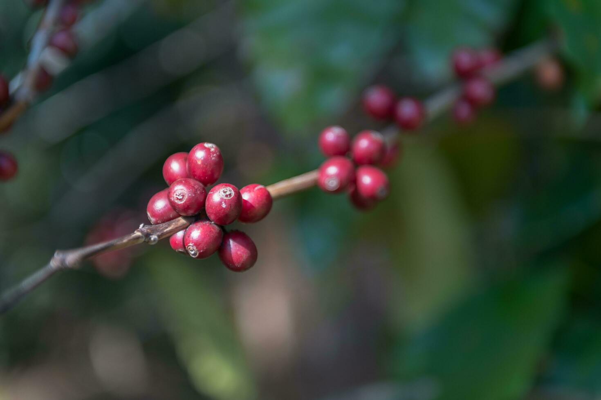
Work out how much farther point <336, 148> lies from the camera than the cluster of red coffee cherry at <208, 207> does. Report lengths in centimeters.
6.2
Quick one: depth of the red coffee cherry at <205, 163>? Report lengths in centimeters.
22.5
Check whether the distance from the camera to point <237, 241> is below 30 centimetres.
Yes
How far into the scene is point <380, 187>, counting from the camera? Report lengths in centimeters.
25.6
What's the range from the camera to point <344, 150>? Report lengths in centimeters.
27.5
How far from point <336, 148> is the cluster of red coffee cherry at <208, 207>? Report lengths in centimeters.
7.9
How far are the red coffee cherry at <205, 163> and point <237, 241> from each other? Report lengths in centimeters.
2.9
